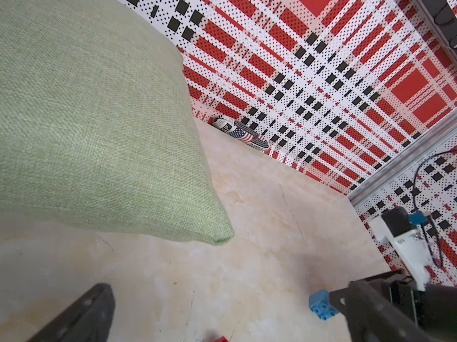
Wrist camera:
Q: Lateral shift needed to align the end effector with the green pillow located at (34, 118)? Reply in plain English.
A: Estimate: 12.7 centimetres to the left.
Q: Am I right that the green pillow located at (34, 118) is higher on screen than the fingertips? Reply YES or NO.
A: YES.
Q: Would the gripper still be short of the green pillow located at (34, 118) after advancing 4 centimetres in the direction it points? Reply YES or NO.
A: YES
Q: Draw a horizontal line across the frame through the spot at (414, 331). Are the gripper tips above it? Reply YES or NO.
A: YES.
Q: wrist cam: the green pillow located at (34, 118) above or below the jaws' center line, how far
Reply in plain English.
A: Moving 3.7 centimetres up aligns it.
